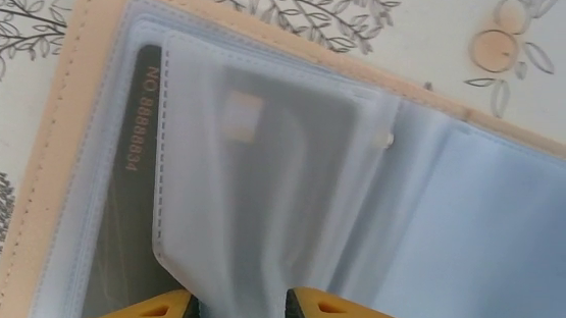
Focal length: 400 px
[request] To bring the dark credit card located at (133, 184) horizontally closer to the greyish card located at (301, 144), is moving it leftward in the image the wrong way?
A. yes B. no
[reply] A
[request] Which half of the picture would contain the part of the card holder located at (40, 174), right or left, after a flip that keeps the left and right edges where they are?
A. left B. right
[reply] A
[request] Suppose the greyish card located at (301, 144) and the dark credit card located at (133, 184) swapped spots. In the image, which side of the greyish card located at (301, 144) would the dark credit card located at (133, 184) then be on: left or right?
A. right B. left
[reply] A
